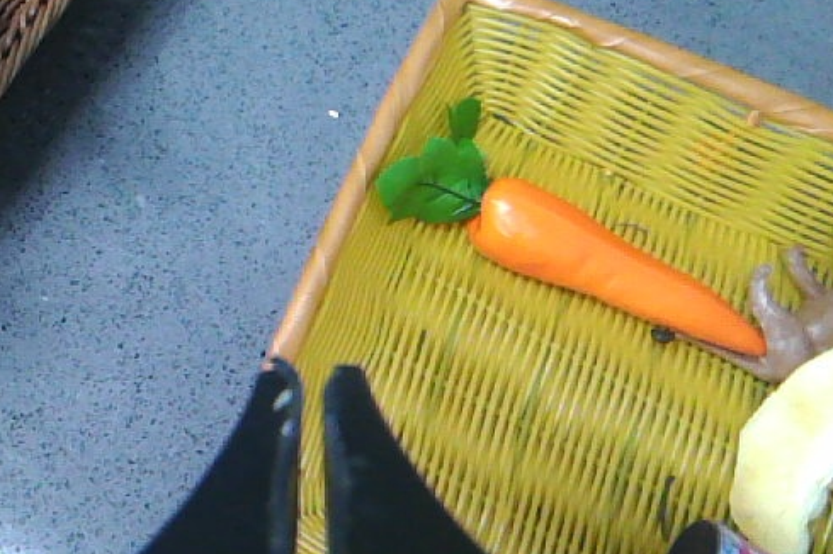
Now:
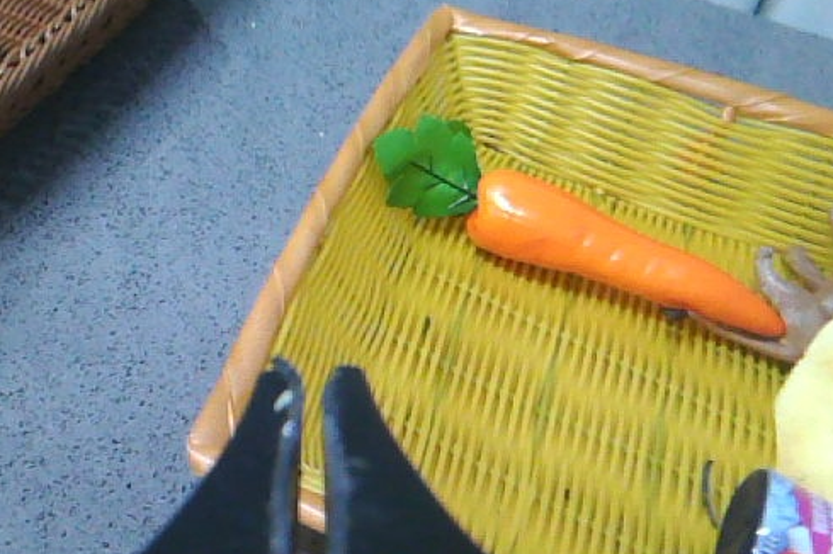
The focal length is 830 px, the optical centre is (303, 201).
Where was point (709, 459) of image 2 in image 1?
[672, 474]
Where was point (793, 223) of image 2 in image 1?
[799, 222]
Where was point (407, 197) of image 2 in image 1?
[409, 210]
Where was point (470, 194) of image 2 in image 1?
[474, 202]
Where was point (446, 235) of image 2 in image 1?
[447, 232]
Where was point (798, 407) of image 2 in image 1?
[760, 445]
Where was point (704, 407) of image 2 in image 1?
[676, 419]
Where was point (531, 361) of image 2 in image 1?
[519, 373]
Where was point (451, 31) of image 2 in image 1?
[467, 2]
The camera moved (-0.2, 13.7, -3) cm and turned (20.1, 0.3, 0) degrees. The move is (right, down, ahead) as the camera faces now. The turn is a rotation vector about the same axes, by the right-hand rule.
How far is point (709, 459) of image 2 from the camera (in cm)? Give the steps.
Same point in image 1: (672, 474)
Lens distortion: small
With the camera's turn undone = (672, 474) rotated by (-20.1, -0.3, 0) degrees = (744, 855)
Shift in y = 855 - 459 = 396 px
Pixels from centre = 855 - 201 = 654 px
Depth = (focal length * move down - pixels from centre * move ahead) / shift = (830 * 13.7 - 654 * (-3)) / 396 = (11371 - (-1962)) / 396 = 13333 / 396 = 33.7 cm
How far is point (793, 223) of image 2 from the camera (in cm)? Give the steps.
Same point in image 1: (799, 222)
Lens distortion: small
With the camera's turn undone = (799, 222) rotated by (-20.1, -0.3, 0) degrees = (830, 528)
Shift in y = 528 - 223 = 305 px
Pixels from centre = 528 - 201 = 327 px
Depth = (focal length * move down - pixels from centre * move ahead) / shift = (830 * 13.7 - 327 * (-3)) / 305 = (11371 - (-981)) / 305 = 12352 / 305 = 40.5 cm
